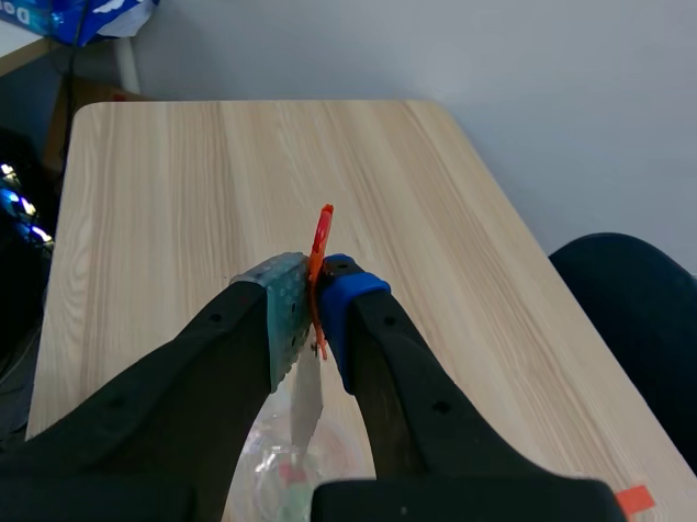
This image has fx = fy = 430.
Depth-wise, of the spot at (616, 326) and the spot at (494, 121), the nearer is the spot at (616, 326).
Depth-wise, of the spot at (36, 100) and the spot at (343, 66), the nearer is the spot at (343, 66).
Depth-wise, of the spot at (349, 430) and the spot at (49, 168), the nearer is the spot at (349, 430).
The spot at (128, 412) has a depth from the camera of 6.2cm.
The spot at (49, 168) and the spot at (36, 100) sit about 15.5cm from each other.
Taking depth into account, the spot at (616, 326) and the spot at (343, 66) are 61.3cm apart.
